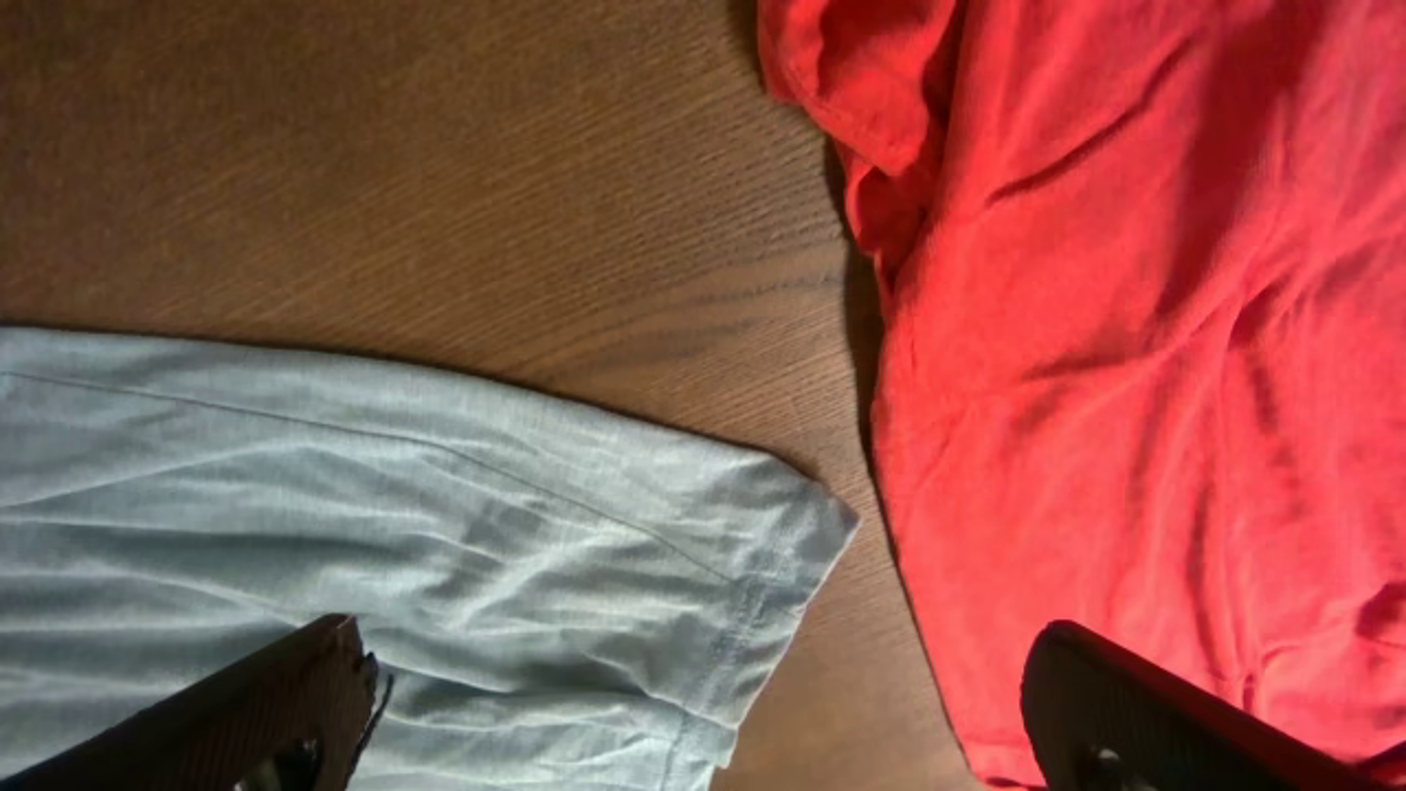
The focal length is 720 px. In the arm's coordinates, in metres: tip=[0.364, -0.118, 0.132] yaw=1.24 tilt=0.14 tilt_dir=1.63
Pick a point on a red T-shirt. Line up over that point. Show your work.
Red T-shirt: at (1125, 161)
Spot straight below the gripper: (643, 343)
Gap right in the picture ≈ 0.143 m
Gap up in the picture ≈ 0.055 m
Picture right, in the arm's axes = (cos(yaw), sin(yaw)) = (cos(1.24), sin(1.24)) = (0.325, 0.946)
Picture up, in the arm's axes = (-sin(yaw), cos(yaw)) = (-0.946, 0.325)
Move = gap right * picture right + gap up * picture up = 0.143 * (0.325, 0.946) + 0.055 * (-0.946, 0.325) = (-0.006, 0.153) m
Goal = tip + move = (0.364, -0.118) + (-0.006, 0.153) = (0.358, 0.035) m
Length of the move = sqrt((-0.006)^2 + 0.153^2) = 0.153 m
Lined up before the move (within 0.02 m)? 0.153 >= 0.02, so no
